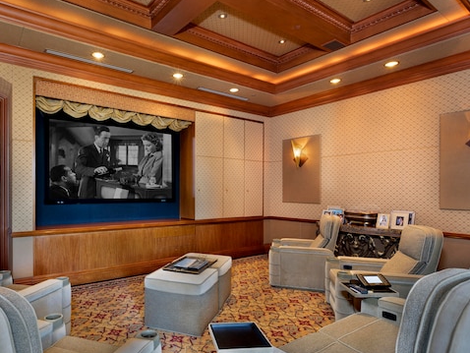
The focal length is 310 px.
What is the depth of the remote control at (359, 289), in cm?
249.2
